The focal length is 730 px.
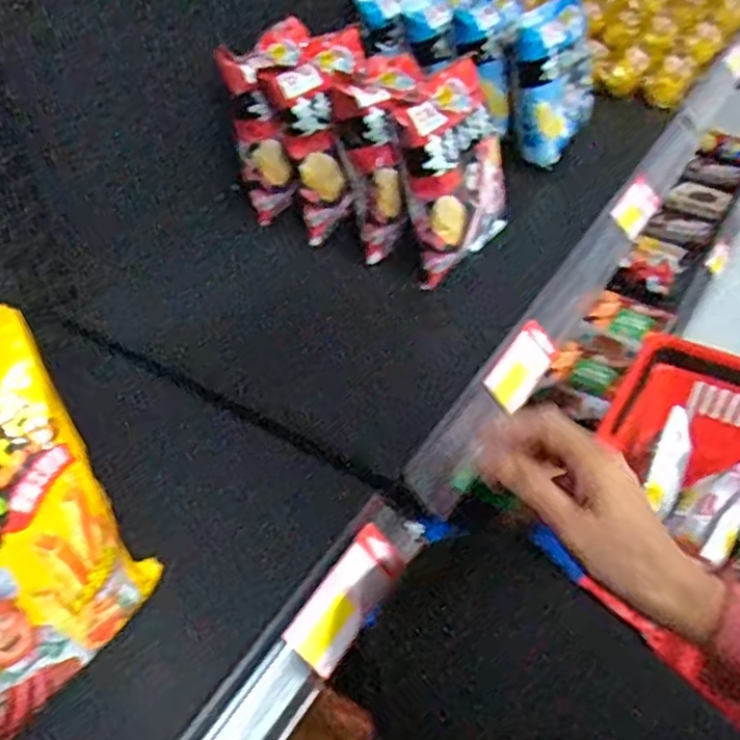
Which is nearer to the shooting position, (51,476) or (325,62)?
(51,476)

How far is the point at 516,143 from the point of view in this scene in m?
0.793

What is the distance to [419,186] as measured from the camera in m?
0.610

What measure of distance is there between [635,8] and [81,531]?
1.063 m

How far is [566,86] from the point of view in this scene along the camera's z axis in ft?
2.520

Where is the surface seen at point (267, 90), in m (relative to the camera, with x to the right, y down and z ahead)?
(-0.090, -0.245, 0.638)

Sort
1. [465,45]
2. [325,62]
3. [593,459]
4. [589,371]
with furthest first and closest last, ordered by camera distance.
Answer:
[589,371] > [465,45] > [325,62] > [593,459]

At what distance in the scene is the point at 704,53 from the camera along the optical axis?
3.240ft

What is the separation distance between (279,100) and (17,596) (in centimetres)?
45.6

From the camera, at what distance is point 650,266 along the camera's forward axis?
1.112 m

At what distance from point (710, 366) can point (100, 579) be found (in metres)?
0.682

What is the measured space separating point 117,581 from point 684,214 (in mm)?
1170

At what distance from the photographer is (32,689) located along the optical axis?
358 millimetres

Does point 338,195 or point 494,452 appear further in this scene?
point 338,195

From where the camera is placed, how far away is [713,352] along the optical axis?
0.808 meters

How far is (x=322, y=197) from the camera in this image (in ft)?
2.204

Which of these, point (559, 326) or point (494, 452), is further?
point (559, 326)

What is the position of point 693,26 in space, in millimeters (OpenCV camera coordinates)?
(435, -461, 975)

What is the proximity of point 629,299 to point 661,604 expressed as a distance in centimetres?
72.4

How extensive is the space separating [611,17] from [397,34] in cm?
46.4

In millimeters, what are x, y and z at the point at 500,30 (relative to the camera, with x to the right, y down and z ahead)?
(136, -353, 756)

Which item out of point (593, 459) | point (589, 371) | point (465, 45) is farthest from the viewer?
point (589, 371)

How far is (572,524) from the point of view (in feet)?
1.369
